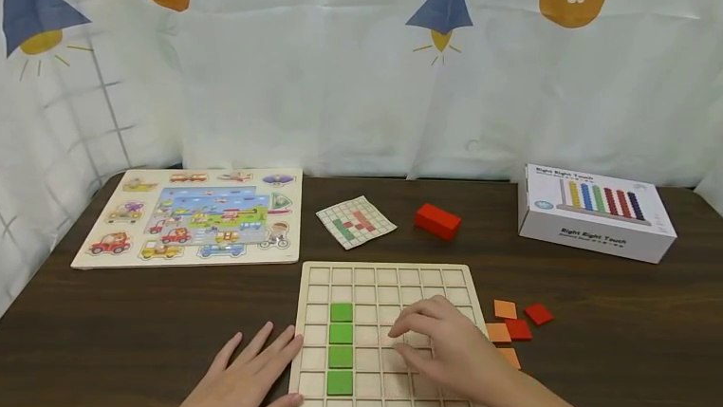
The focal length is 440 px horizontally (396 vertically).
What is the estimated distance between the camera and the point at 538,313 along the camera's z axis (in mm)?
573

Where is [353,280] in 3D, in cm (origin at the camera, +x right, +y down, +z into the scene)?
(-1.1, 11.0, 59.5)

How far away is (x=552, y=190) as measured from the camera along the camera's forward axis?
0.68 metres

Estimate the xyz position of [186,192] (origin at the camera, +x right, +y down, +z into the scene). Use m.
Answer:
(-0.284, -0.020, 0.708)

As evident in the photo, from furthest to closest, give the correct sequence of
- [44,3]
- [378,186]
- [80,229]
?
1. [378,186]
2. [80,229]
3. [44,3]

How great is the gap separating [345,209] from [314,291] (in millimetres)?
172

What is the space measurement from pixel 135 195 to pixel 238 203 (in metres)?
0.17

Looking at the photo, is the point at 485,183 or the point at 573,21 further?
the point at 485,183

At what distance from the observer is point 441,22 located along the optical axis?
22.30 inches

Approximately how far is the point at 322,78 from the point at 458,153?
27.8 centimetres

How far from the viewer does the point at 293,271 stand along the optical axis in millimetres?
603

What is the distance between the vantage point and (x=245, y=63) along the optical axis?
62.4 cm

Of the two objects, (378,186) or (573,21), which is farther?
(378,186)

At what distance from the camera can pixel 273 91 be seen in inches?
26.34

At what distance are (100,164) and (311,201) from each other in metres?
0.36

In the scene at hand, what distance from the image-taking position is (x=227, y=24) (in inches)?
22.47

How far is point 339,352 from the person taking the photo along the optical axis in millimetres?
518

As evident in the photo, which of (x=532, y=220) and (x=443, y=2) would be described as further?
(x=532, y=220)

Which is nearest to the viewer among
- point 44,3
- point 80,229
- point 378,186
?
point 44,3

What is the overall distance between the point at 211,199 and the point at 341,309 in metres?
0.29

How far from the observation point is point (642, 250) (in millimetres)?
638

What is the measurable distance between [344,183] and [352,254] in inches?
7.06

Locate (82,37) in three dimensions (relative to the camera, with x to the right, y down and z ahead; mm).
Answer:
(-387, -253, 569)
